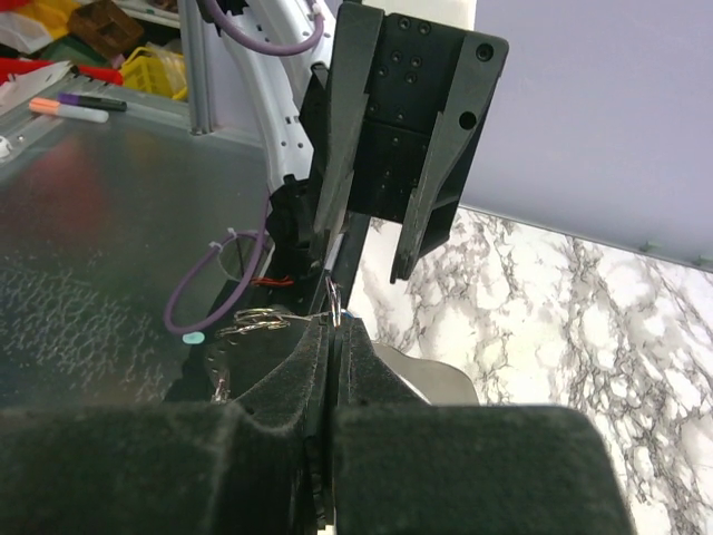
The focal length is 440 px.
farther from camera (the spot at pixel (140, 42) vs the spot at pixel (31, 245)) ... The spot at pixel (140, 42)
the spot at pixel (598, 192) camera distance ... 749 mm
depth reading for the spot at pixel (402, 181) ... 236 mm
